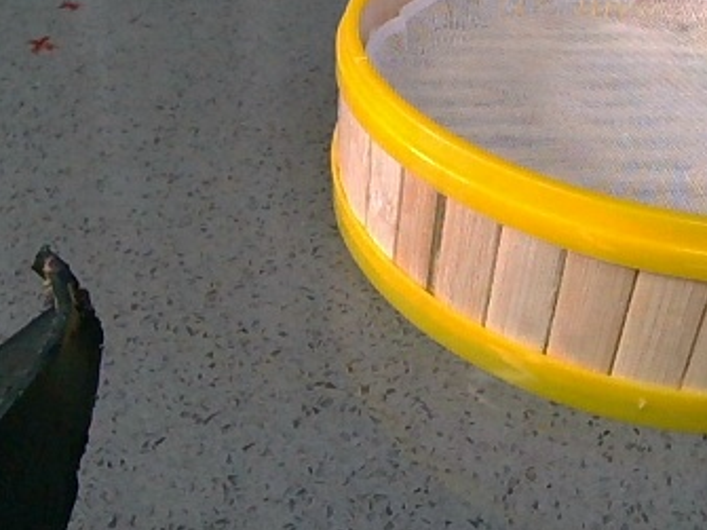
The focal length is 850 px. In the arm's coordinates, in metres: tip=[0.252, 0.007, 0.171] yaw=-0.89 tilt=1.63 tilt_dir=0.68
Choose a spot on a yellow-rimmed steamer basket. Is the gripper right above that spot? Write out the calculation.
Yellow-rimmed steamer basket: at (634, 311)
Where the gripper would land: below the picture
Gap right in the picture ≈ 0.058 m
Gap up in the picture ≈ 0.086 m
Picture right, in the arm's axes = (cos(yaw), sin(yaw)) = (cos(-0.89), sin(-0.89)) = (0.629, -0.777)
Picture up, in the arm's axes = (-sin(yaw), cos(yaw)) = (0.777, 0.629)
Move = gap right × picture right + gap up × picture up = 0.058 × (0.629, -0.777) + 0.086 × (0.777, 0.629) = (0.103, 0.009) m
Goal = tip + move = (0.252, 0.007) + (0.103, 0.009) = (0.355, 0.016) m
Distance to move = √(0.103² + 0.009²) = 0.103 m
Lined up (within 0.02 m)? 0.103 ≥ 0.02, so no
